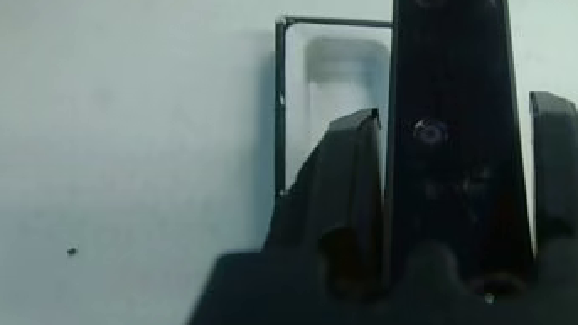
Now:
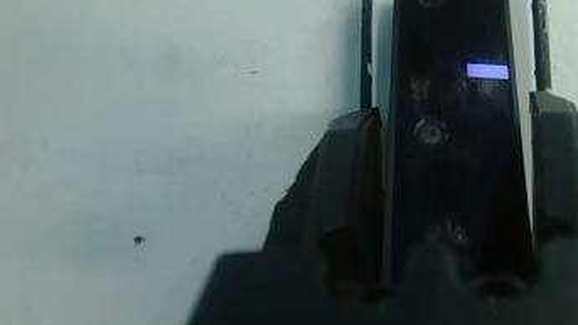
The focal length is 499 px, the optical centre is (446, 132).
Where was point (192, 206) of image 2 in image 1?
[122, 222]
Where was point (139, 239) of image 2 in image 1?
[72, 252]
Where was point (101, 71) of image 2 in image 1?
[40, 111]
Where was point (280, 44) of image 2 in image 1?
[201, 88]
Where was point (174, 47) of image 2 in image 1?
[107, 91]
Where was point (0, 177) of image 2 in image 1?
out of view
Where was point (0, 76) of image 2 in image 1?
out of view
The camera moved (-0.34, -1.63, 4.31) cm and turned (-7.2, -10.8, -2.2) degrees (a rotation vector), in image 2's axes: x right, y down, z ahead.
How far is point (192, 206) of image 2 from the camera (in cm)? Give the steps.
Same point in image 1: (122, 222)
Lens distortion: small
With the camera's turn undone = (122, 222) rotated by (7.2, 10.8, 2.2) degrees = (244, 143)
Parallax in y = 143 - 206 = -63 px
Pixels from centre = 143 - 132 = 11 px
Depth = (focal length · move down - pixels from centre · move ahead) / parallax = (499 · (-1.63) - 11 · 4.31) / (-63) = (-813.37 - 47.41) / (-63) = -860.78 / (-63) = 13.7 cm
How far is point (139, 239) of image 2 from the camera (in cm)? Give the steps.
Same point in image 1: (72, 252)
Lens distortion: small
With the camera's turn undone = (72, 252) rotated by (7.2, 10.8, 2.2) degrees = (205, 167)
Parallax in y = 167 - 239 = -72 px
Pixels from centre = 167 - 132 = 35 px
Depth = (focal length · move down - pixels from centre · move ahead) / parallax = (499 · (-1.63) - 35 · 4.31) / (-72) = (-813.37 - 150.85) / (-72) = -964.22 / (-72) = 13.4 cm
